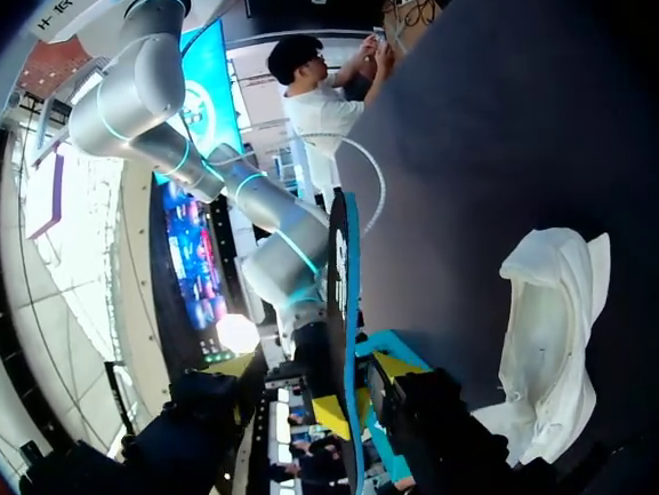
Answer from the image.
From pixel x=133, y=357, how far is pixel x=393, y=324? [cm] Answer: About 583.7 centimetres, straight-line.
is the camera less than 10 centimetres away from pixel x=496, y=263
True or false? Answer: False.
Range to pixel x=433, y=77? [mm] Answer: 283 millimetres, roughly.
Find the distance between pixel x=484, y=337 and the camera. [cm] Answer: It's roughly 30.2 centimetres from the lens.
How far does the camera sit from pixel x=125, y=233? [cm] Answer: Around 411.4 centimetres.
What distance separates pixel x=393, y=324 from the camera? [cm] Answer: About 69.2 centimetres.
